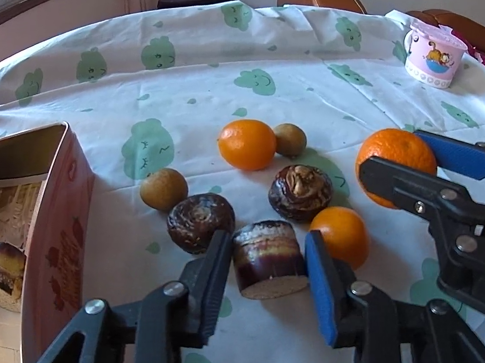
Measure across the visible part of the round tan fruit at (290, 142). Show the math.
Physical size ≈ 2.5 cm
Edge pixels: (288, 123), (293, 157)
Size in pixels = √((293 − 288)² + (157 − 123)²) = 34 px
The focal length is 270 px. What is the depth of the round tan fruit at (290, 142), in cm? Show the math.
Distance from the camera = focal length × physical size ÷ size in pixels = 270 × 2.5 ÷ 34 = 19.9 cm
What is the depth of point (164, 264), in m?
0.132
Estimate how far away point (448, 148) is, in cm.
12.6
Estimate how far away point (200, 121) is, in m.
0.221
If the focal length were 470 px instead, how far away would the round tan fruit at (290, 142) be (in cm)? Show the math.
Distance from the camera = focal length × physical size ÷ size in pixels = 470 × 2.5 ÷ 34 = 34.6 cm
